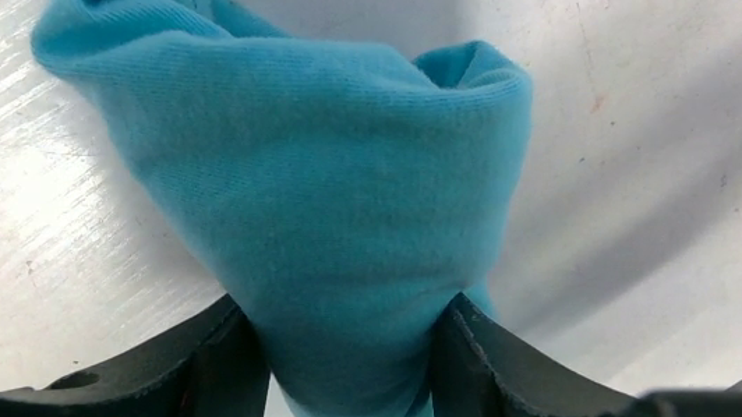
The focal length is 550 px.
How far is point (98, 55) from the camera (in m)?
0.085
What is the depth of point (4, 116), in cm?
10.7
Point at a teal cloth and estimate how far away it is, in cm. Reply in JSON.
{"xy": [336, 176], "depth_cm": 9.4}
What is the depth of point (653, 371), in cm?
27.1
